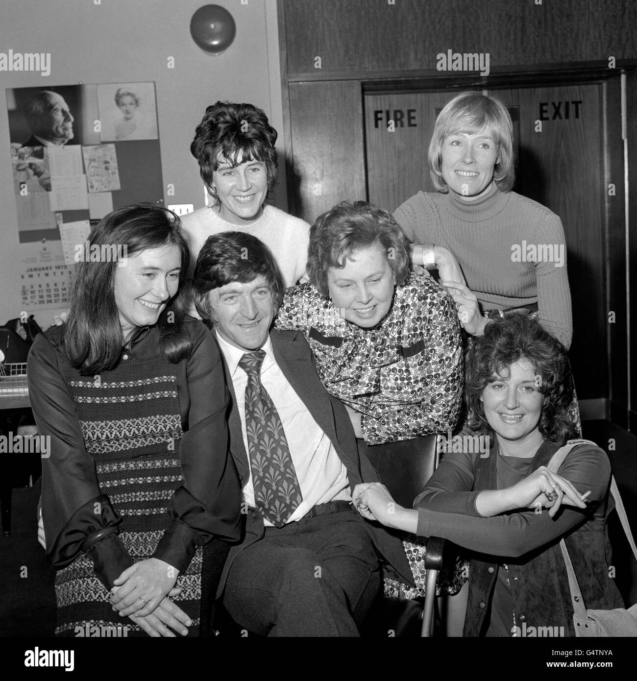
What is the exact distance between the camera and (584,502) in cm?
169

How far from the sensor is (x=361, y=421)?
2070 mm

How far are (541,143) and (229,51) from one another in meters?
2.21

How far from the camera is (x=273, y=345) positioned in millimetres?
2039

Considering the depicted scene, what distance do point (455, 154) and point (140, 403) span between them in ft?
4.10

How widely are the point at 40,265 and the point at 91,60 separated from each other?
1376mm

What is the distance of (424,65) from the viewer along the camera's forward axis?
4.47 meters

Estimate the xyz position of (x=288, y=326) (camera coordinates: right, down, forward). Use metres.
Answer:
(-0.09, -0.04, 2.07)

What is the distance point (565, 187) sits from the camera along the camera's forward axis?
4883mm

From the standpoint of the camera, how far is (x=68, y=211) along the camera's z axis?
4.65 m

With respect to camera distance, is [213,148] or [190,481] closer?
[190,481]

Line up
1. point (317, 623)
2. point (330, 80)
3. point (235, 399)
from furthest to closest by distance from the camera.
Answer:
point (330, 80), point (235, 399), point (317, 623)

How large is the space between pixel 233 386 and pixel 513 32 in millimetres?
3569

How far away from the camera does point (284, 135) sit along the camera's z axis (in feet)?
14.8

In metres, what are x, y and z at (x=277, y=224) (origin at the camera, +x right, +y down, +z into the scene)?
(-0.14, -0.41, 2.45)

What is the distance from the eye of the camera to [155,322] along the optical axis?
6.22ft

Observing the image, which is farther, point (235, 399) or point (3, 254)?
point (3, 254)

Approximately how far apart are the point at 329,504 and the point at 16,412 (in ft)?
7.62

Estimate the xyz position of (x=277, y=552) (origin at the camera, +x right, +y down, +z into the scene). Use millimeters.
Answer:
(-107, 548, 1796)

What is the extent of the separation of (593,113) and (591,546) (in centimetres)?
386

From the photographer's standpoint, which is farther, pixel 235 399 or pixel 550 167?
pixel 550 167

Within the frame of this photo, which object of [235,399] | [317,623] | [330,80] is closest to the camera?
[317,623]

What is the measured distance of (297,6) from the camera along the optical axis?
4414mm
